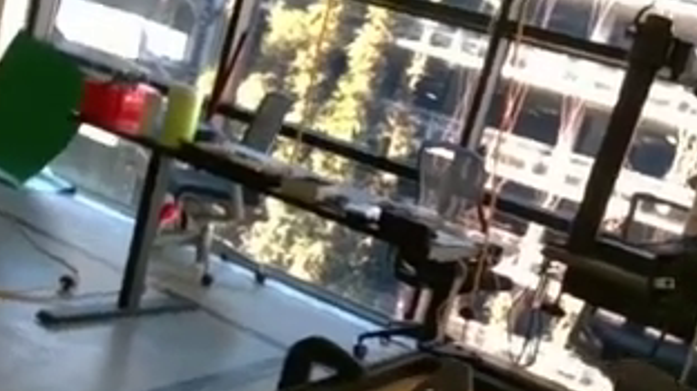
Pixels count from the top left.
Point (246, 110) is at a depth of 367.7 cm.
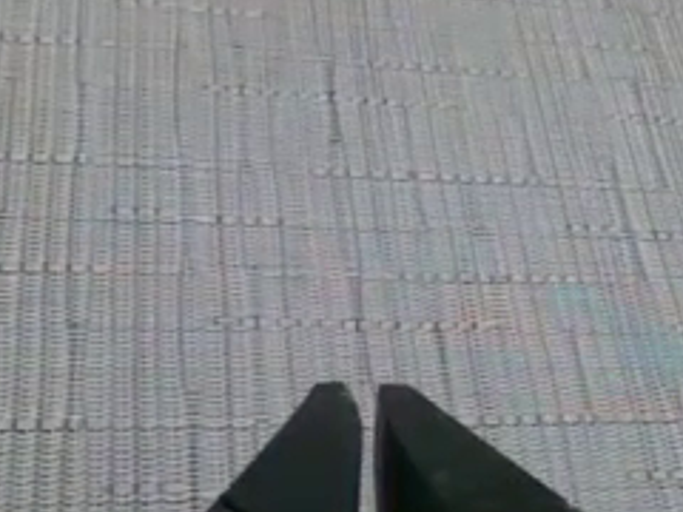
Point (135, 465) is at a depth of 14.4 cm.
